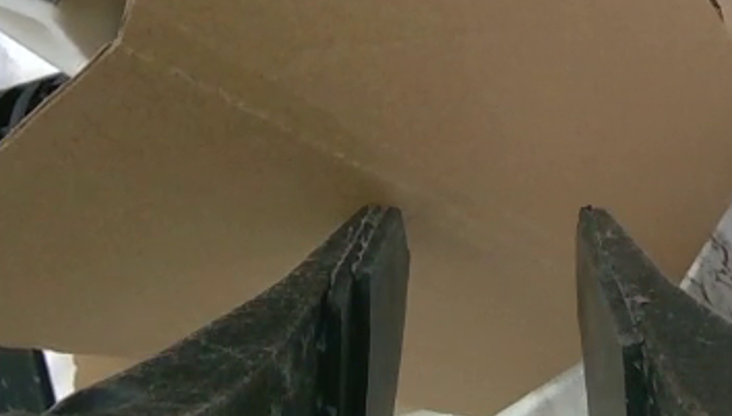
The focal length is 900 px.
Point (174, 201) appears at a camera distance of 0.142 m.
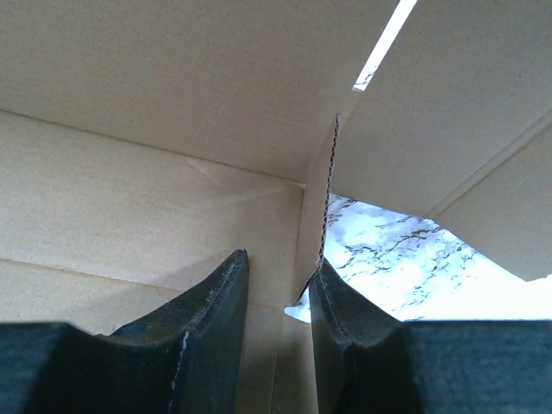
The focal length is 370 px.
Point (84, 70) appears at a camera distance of 0.132 m.
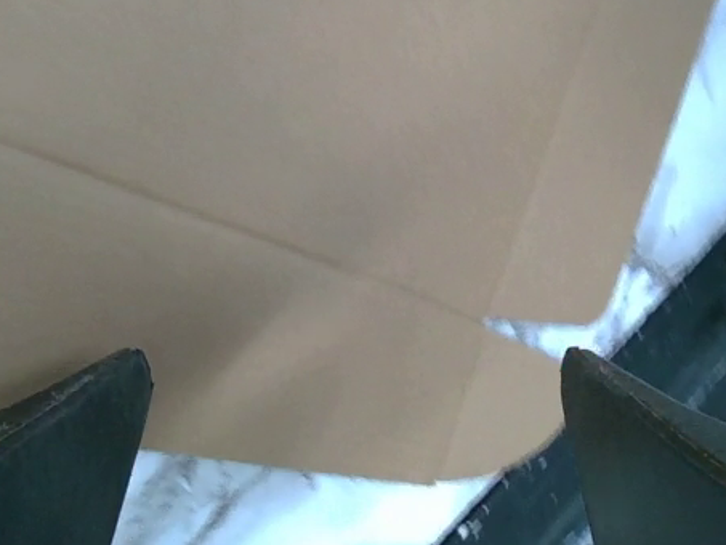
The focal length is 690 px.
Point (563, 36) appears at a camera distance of 0.239 m.
